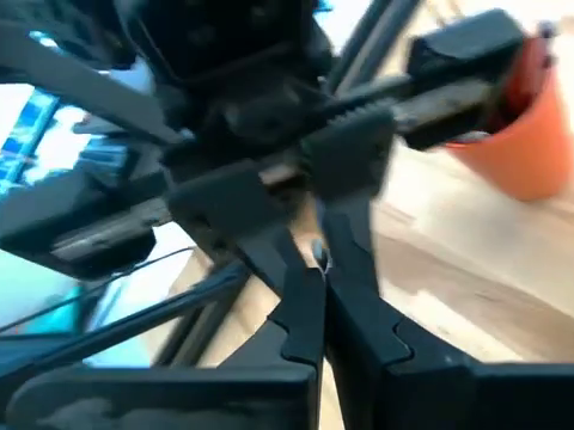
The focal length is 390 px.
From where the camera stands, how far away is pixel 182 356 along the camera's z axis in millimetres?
556

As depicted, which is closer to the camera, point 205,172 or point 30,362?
point 205,172

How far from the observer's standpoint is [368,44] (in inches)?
20.74

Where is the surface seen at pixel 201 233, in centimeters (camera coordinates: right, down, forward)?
(-3.1, 0.7, 14.2)

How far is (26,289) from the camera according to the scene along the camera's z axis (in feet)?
10.210

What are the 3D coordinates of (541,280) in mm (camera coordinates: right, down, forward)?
(192, 49, 289)

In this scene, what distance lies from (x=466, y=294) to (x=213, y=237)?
261 millimetres

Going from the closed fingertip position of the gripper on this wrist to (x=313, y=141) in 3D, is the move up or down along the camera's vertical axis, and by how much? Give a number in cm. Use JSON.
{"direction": "up", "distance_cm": 4.4}

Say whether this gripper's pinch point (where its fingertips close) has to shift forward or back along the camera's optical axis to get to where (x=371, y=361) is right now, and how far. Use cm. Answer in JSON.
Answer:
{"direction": "back", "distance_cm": 4.6}

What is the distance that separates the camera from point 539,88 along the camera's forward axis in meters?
0.228

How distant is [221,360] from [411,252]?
0.972 ft

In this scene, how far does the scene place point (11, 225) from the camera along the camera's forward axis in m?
0.133

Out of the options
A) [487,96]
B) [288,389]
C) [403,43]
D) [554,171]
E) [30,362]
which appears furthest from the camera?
[403,43]

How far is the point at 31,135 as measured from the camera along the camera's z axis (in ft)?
9.776

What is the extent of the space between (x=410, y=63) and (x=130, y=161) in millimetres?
787

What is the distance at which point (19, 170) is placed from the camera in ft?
9.760

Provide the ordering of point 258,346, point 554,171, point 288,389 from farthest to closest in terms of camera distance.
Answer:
point 554,171, point 258,346, point 288,389

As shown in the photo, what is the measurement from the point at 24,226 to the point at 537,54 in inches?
10.74

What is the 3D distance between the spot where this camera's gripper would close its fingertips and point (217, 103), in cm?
7.2

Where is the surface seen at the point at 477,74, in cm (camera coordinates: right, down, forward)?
(7.2, -5.3, 14.4)

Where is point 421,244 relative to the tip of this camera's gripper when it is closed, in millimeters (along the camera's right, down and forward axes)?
(118, 10, 263)

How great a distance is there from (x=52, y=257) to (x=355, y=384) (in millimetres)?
125

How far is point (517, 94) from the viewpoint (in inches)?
10.48

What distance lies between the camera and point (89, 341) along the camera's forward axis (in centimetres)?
45.8

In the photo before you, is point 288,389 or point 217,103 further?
point 217,103

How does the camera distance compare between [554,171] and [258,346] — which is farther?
[554,171]

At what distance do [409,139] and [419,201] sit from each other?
0.782 ft
